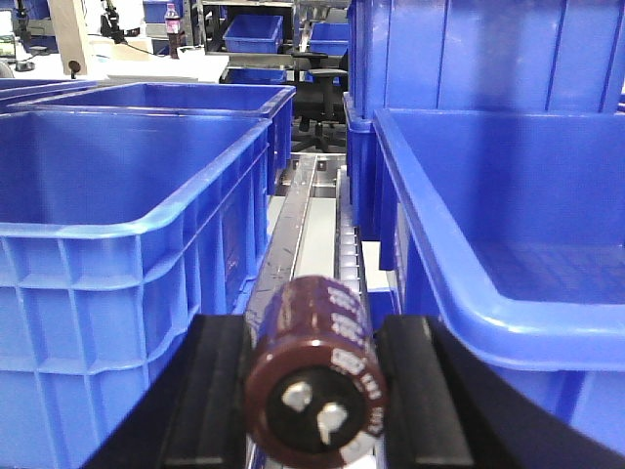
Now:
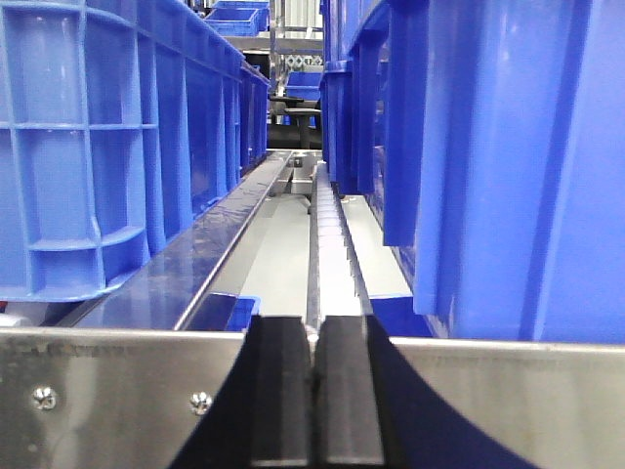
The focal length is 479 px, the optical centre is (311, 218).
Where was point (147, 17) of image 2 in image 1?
[191, 224]
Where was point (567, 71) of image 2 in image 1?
hidden
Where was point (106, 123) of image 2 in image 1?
[160, 343]
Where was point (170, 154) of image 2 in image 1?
[208, 298]
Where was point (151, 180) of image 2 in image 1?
hidden
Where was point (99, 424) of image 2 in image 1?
out of view
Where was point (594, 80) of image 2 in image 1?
hidden
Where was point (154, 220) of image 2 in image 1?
hidden
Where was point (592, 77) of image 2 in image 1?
hidden
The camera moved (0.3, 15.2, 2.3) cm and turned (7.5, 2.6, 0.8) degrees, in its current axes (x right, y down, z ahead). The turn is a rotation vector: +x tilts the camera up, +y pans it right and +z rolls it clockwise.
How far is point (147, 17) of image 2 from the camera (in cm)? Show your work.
Same point in image 1: (191, 224)
Lens distortion: small
With the camera's turn undone = (191, 224) rotated by (-7.5, -2.6, -0.8) degrees = (167, 290)
Parallax in y = 290 - 17 = 273 px
Pixels from centre = 290 - 218 = 72 px
Depth = (focal length * move down - pixels from centre * move ahead) / parallax = (479 * 15.2 - 72 * 2.3) / 273 = (7280.8 - 165.6) / 273 = 7115.2 / 273 = 26.1 cm
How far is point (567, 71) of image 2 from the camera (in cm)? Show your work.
Same point in image 1: hidden, so can't triangulate
Estimated depth: about 15.7 cm
